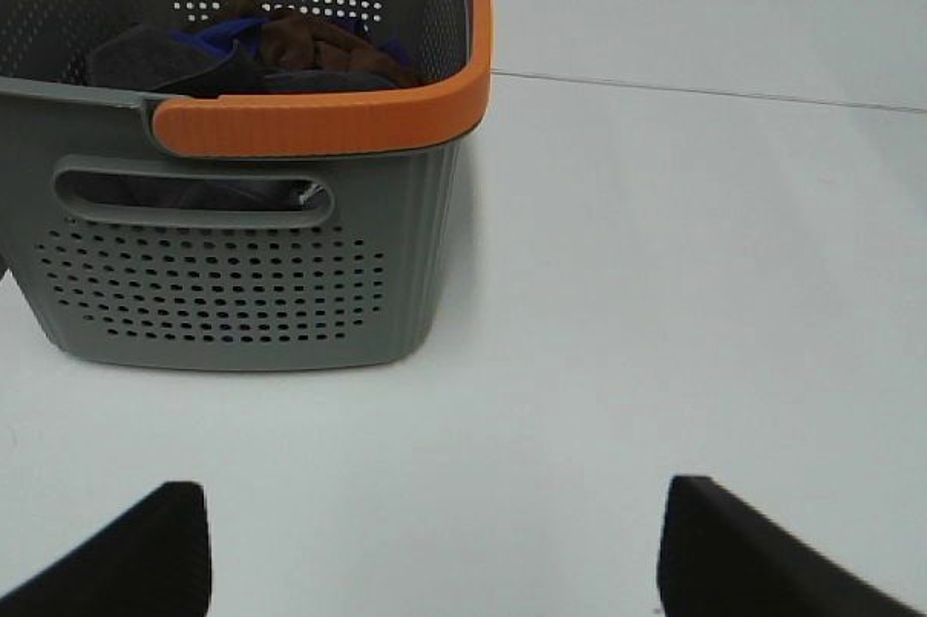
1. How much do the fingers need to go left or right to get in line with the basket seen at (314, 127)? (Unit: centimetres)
Roughly 5 centimetres to the left.
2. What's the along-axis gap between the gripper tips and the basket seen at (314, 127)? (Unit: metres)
Close to 0.22 metres.
